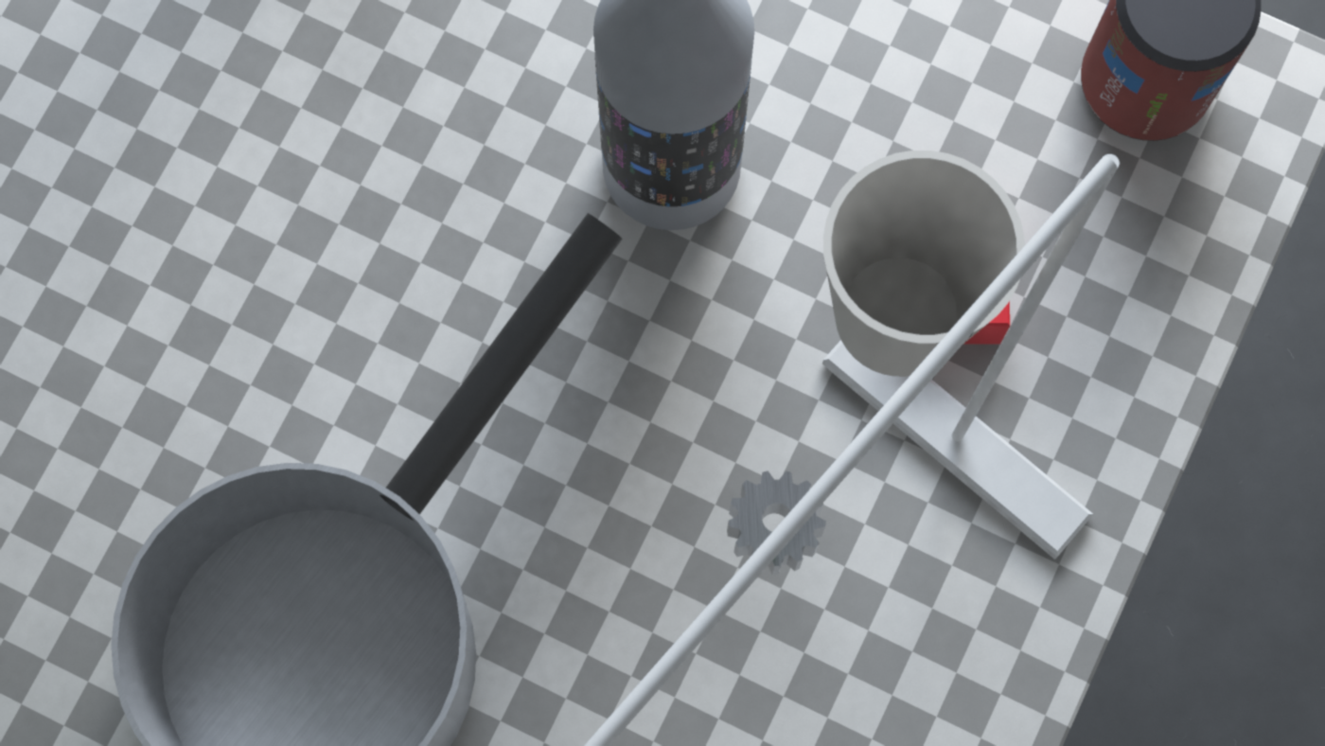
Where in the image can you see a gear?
[772,503]

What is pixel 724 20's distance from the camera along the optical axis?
3.468 ft

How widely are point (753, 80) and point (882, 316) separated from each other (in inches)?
15.36

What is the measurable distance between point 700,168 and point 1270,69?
34.3 cm

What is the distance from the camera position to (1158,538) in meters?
1.911

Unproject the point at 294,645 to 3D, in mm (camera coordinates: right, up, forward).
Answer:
(-190, -141, 1200)

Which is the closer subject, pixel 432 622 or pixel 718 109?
pixel 718 109

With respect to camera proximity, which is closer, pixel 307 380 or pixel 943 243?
pixel 943 243

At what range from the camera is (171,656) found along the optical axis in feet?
3.931

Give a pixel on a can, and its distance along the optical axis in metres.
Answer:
(1163, 62), 1.171 metres

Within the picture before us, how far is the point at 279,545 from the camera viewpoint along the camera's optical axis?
3.979 feet

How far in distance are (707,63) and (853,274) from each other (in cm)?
18.7

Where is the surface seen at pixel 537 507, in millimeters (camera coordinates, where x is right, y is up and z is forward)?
(-66, -71, 1222)

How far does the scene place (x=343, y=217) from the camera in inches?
49.69

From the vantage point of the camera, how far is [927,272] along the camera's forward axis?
0.924 meters

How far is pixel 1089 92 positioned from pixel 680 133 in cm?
27.2

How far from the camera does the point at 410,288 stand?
1252mm

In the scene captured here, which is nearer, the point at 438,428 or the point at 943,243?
the point at 943,243

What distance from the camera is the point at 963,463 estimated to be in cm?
121.6
